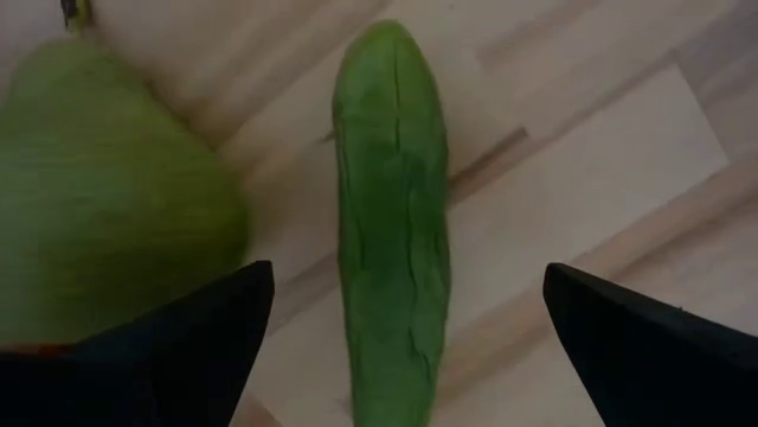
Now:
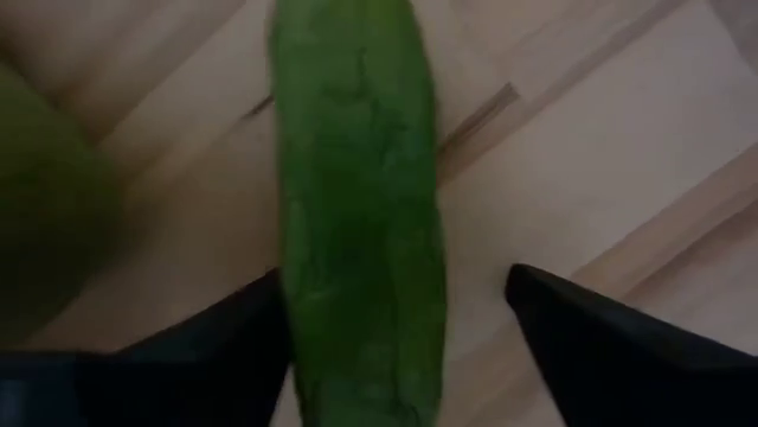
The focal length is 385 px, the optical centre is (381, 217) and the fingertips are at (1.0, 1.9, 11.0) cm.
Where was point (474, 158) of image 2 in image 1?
[491, 179]
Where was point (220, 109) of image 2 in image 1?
[304, 134]
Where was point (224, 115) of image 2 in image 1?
[305, 137]
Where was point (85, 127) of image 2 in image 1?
[210, 138]
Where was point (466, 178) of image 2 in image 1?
[482, 194]
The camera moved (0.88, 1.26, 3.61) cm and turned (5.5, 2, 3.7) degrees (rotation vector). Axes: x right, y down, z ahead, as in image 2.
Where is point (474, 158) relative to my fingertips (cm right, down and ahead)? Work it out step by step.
Match in image 1: (491, 179)
Lens distortion: small
Without the rotation = (491, 179) rotated by (-5.5, -2, -3.7) degrees = (475, 210)
Parallax in y = 210 - 158 = 52 px
Pixels from centre = 210 - 217 = -7 px
Depth = (focal length · move down - pixels from centre · move ahead) / parallax = (385 · 1.26 - (-7) · 3.61) / 52 = (485.1 - (-25.27)) / 52 = 510.37 / 52 = 9.8 cm
Right of the camera = (x - centre x) · depth / focal length = (474 - 381) · 9.8 / 385 = 2.4 cm
Down from the camera = (y - centre y) · depth / focal length = (158 - 217) · 9.8 / 385 = -1.5 cm
Offset = (right, down, depth) - fingertips = (2.4, -1.5, 9.8) - (1.0, 1.9, 11.0) = (1.4, -3.4, -1.2) cm
Between the fingers? no
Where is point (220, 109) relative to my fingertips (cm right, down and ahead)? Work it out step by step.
Match in image 1: (304, 134)
Lens distortion: small
Without the rotation = (304, 134) rotated by (-5.5, -2, -3.7) degrees = (287, 177)
Parallax in y = 177 - 109 = 68 px
Pixels from centre = 177 - 217 = -40 px
Depth = (focal length · move down - pixels from centre · move ahead) / parallax = (385 · 1.26 - (-40) · 3.61) / 68 = (485.1 - (-144.4)) / 68 = 629.5 / 68 = 9.3 cm
Right of the camera = (x - centre x) · depth / focal length = (220 - 381) · 9.3 / 385 = -3.9 cm
Down from the camera = (y - centre y) · depth / focal length = (109 - 217) · 9.3 / 385 = -2.6 cm
Offset = (right, down, depth) - fingertips = (-3.9, -2.6, 9.3) - (1.0, 1.9, 11.0) = (-4.9, -4.5, -1.7) cm
Between the fingers? no
